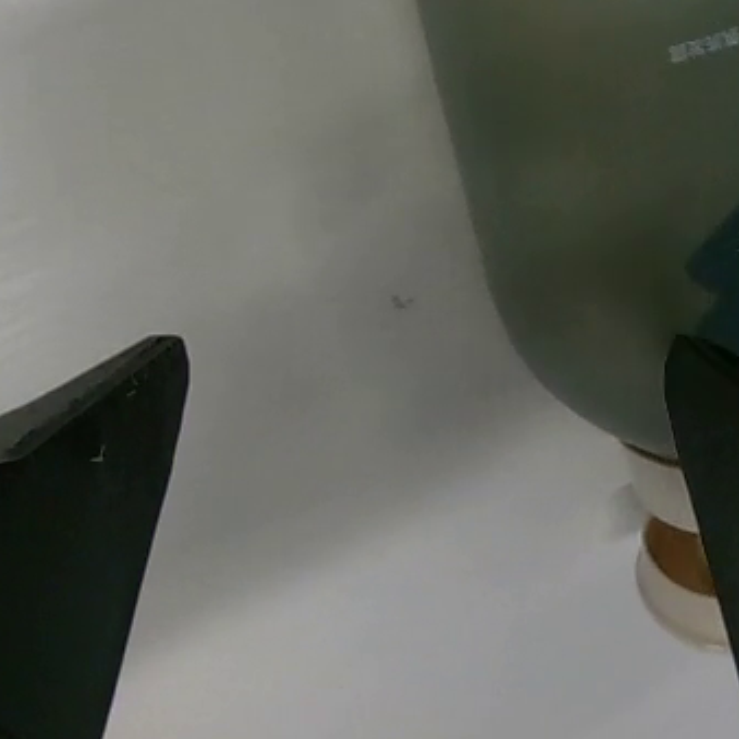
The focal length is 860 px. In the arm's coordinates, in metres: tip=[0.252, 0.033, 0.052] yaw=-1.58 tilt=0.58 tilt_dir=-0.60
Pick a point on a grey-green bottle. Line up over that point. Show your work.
Grey-green bottle: pixel (663, 81)
Where the gripper would land: (351, 256)
Error right in the picture ≈ 0.036 m
Error up in the picture ≈ 0.047 m
Picture right, in the arm's axes = (cos(yaw), sin(yaw)) = (cos(-1.58), sin(-1.58)) = (-0.009, -1.000)
Picture up, in the arm's axes = (-sin(yaw), cos(yaw)) = (1.000, -0.009)
Move = error right × picture right + error up × picture up = 0.036 × (-0.009, -1.000) + 0.047 × (1.000, -0.009) = (0.047, -0.036) m
New position = tip + move = (0.252, 0.033) + (0.047, -0.036) = (0.299, -0.003) m
Distance to move = √(0.047² + (-0.036)²) = 0.059 m
Already lined up (within 0.02 m)? 0.059 ≥ 0.02, so no
